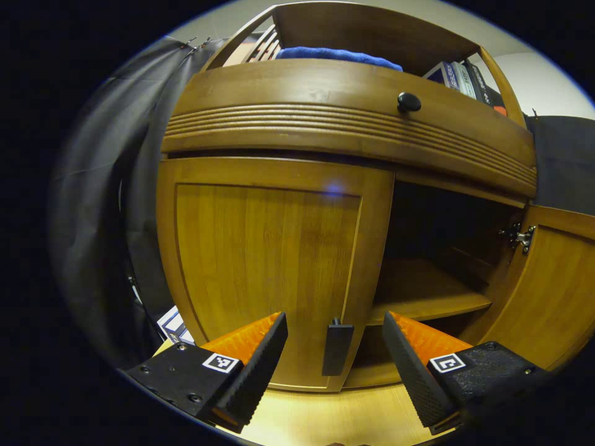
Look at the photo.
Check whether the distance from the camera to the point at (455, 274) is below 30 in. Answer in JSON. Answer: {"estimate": true}
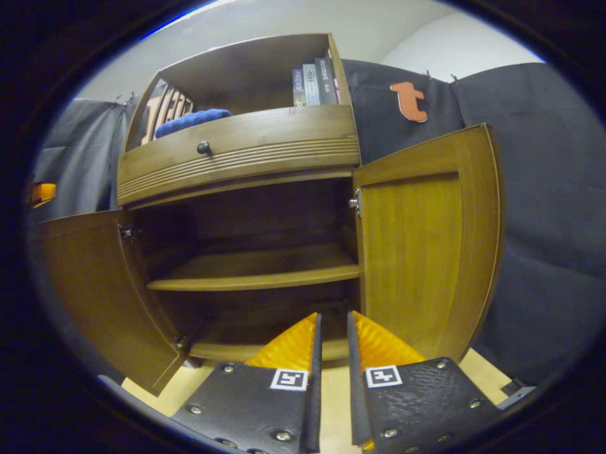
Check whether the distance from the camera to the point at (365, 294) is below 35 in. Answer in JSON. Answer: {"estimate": true}
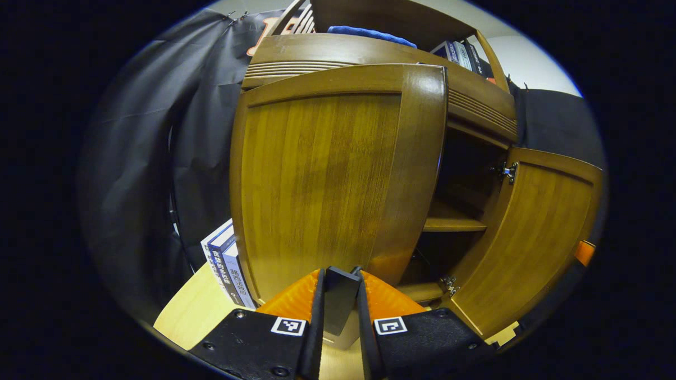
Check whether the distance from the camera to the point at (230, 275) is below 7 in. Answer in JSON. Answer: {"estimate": false}
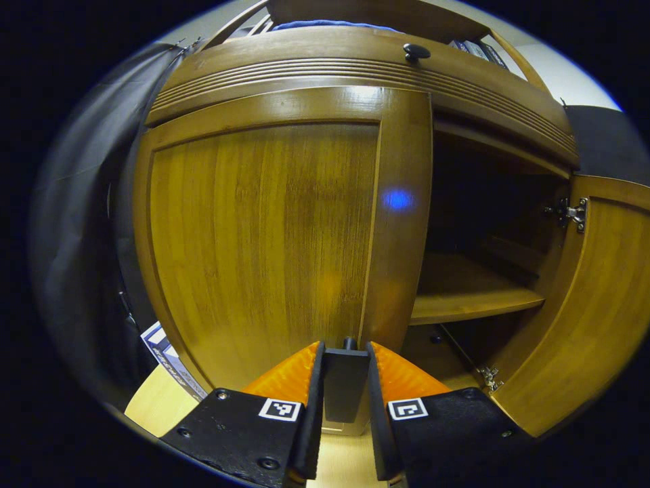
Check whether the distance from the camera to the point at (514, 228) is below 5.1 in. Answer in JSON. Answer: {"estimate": false}
